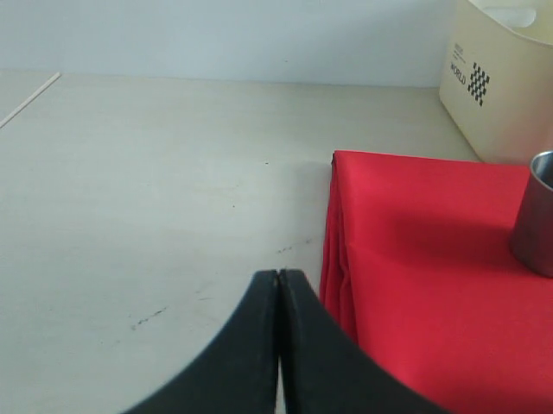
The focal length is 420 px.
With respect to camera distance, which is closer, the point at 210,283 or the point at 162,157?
the point at 210,283

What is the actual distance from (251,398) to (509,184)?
0.437 metres

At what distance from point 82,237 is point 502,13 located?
554mm

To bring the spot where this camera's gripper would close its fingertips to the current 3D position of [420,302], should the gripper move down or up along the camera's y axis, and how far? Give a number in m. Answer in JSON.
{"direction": "down", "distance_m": 0.050}

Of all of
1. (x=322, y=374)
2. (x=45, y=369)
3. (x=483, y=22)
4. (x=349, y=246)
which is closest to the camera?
(x=322, y=374)

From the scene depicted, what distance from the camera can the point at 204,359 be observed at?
7.3cm

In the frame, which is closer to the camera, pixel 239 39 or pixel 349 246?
pixel 349 246

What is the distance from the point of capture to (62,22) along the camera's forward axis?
0.609 meters

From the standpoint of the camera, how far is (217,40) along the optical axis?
0.617 m

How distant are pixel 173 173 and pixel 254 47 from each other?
0.877 ft

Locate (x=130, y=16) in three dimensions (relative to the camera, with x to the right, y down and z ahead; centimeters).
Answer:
(-20.2, -23.9, 60.0)

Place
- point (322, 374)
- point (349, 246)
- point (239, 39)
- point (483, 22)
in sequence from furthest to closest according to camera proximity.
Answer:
point (239, 39) → point (483, 22) → point (349, 246) → point (322, 374)

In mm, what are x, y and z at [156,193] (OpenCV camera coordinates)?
(-117, 6, 424)

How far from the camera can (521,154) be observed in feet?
1.509

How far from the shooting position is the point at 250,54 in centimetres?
62.9

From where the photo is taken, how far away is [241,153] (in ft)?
1.602

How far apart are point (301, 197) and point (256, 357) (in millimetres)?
356

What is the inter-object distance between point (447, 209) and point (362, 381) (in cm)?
35.6

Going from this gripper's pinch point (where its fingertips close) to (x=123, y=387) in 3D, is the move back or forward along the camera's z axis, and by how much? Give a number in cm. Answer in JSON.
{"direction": "forward", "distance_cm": 15.0}

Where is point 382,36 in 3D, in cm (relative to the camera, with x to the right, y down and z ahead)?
(15.3, -21.6, 61.1)

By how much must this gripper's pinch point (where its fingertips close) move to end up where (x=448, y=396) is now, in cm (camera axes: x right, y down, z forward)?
(10.1, 9.1, 13.4)

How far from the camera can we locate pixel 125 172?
0.450 meters

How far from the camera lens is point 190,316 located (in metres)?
0.311

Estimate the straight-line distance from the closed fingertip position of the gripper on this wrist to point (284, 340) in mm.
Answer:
22

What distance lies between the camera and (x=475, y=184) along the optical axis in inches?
16.69

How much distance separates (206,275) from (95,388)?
108mm
